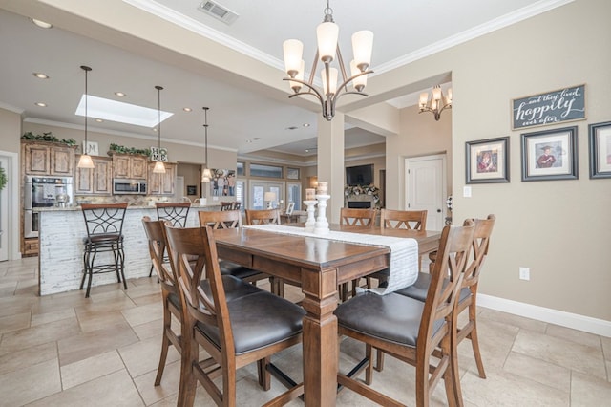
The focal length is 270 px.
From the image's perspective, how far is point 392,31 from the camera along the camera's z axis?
9.25ft

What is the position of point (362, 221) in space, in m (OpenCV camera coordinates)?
(0.57, 0.18, 2.70)

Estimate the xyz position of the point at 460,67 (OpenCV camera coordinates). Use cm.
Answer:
(170, -149, 294)

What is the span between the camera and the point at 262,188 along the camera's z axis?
11.0 meters

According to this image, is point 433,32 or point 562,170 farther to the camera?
point 433,32

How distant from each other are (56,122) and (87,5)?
16.4 ft

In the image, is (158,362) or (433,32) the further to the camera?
(433,32)

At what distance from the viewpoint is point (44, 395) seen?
147 cm

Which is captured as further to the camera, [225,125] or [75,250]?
[225,125]

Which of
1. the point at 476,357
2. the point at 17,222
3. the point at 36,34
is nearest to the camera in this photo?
the point at 476,357

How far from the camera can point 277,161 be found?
11.0 metres

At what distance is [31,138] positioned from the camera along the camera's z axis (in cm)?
508

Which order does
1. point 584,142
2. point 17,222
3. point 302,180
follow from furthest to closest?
point 302,180 > point 17,222 > point 584,142

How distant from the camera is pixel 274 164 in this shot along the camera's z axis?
11.2m

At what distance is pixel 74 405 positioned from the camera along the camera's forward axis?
4.56 feet

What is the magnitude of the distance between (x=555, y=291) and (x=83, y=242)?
16.3 feet

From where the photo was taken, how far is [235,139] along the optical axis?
24.0 feet

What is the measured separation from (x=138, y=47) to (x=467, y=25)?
3.23 m

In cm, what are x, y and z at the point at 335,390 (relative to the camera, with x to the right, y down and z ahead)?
(12, 75, 108)

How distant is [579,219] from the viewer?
2.29 metres

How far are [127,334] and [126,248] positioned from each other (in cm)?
187

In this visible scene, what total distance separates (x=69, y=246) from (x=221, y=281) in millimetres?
3347

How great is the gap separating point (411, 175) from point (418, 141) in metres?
0.71
